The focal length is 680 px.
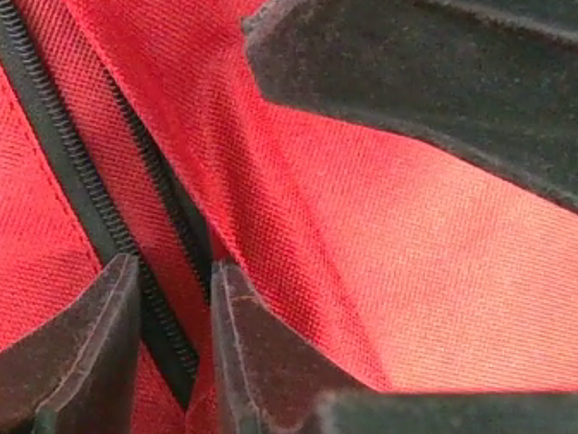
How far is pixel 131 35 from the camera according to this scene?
0.136m

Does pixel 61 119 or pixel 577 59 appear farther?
pixel 61 119

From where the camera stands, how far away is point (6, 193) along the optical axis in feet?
0.444

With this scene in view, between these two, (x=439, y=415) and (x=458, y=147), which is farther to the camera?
(x=458, y=147)

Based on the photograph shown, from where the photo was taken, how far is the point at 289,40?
0.306ft

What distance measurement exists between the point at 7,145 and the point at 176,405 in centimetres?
6.9

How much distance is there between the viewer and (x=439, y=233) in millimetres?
175

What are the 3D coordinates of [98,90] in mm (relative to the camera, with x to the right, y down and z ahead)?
(-40, -27, 138)

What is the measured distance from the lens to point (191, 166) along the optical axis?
145mm

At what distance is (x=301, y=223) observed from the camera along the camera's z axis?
0.521 feet

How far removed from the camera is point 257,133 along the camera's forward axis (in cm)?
15.4

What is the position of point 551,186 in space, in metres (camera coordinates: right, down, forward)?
(0.031, -0.004, 0.085)

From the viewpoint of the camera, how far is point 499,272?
0.597 feet

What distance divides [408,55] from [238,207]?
74mm

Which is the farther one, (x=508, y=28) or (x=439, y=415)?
(x=508, y=28)

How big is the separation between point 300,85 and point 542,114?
0.034 meters

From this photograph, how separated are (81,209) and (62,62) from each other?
31 millimetres
